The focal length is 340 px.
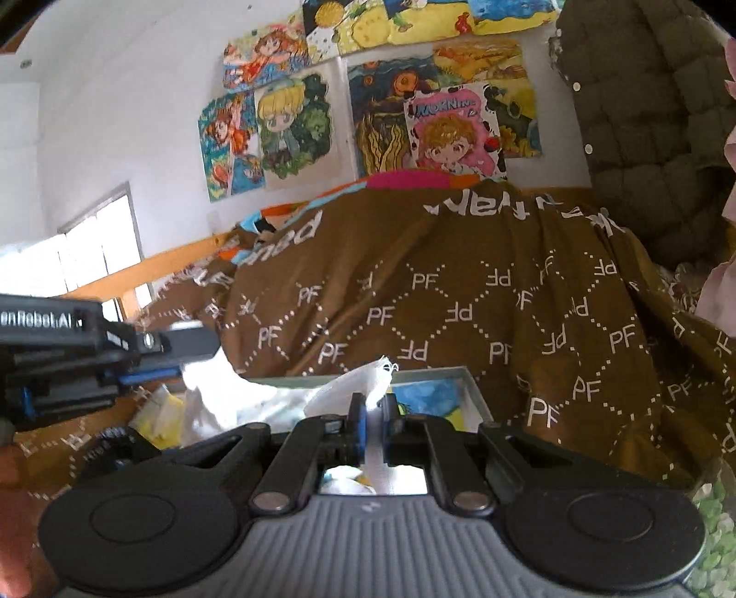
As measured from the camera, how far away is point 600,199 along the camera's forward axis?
1.754 feet

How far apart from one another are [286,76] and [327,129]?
252 mm

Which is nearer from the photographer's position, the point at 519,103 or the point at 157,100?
the point at 519,103

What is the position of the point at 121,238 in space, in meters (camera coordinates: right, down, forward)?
(-1.225, -0.394, 1.302)

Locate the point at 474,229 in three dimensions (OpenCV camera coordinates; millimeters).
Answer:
(150, -133, 475)

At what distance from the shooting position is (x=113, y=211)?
1.260m

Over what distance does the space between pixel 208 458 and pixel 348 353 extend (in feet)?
1.112

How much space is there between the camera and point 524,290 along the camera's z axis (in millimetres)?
367

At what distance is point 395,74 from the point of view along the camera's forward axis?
0.802 metres

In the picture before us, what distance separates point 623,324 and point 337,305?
352 mm

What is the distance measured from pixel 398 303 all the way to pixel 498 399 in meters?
0.180

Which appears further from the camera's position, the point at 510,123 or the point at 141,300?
the point at 510,123

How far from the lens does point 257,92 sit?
2.969 feet

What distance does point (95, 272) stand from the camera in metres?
1.454

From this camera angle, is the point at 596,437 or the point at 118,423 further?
the point at 118,423

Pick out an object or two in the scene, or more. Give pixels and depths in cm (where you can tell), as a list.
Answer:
- white cloth (363, 382)
- wooden bed rail (184, 257): 75.9 cm
- window (92, 248)
- brown blanket (460, 299): 41.7 cm

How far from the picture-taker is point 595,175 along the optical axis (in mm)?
535

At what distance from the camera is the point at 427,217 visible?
0.492 metres
